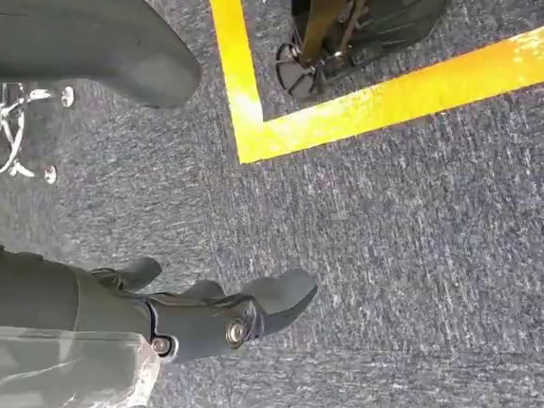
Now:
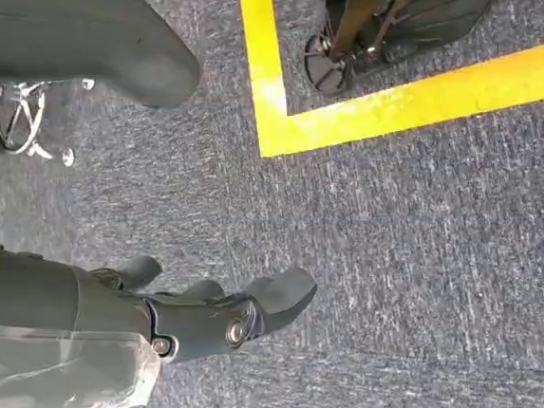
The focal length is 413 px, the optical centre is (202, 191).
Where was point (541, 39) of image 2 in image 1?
[494, 38]
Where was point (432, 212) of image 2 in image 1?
[406, 207]
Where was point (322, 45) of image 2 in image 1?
[291, 52]
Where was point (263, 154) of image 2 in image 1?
[242, 160]
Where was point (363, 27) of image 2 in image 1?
[328, 32]
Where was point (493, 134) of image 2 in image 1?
[457, 129]
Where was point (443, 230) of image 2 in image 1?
[418, 223]
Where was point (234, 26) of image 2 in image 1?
[207, 38]
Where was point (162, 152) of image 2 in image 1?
[144, 164]
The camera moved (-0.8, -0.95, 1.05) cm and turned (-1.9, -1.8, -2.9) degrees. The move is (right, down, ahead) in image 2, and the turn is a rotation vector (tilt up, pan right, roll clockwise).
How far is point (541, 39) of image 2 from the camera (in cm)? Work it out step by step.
Same point in image 1: (494, 38)
Lens distortion: small
Without the rotation = (494, 38) rotated by (1.9, 1.8, 2.9) degrees = (526, 34)
Disparity in x = 526 - 541 = -15 px
Pixels from centre = 526 - 202 = 324 px
Depth = (focal length * move right - pixels from centre * move ahead) / disparity = (413 * (-0.8) - 324 * 1.05) / (-15) = (-330.4 - 340.2) / (-15) = -670.6 / (-15) = 44.7 cm
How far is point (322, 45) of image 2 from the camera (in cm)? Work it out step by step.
Same point in image 1: (291, 52)
Lens distortion: small
Without the rotation = (291, 52) rotated by (1.9, 1.8, 2.9) degrees = (313, 41)
Disparity in x = 313 - 322 = -9 px, too small to triangulate
Depth ≈ 58.1 cm
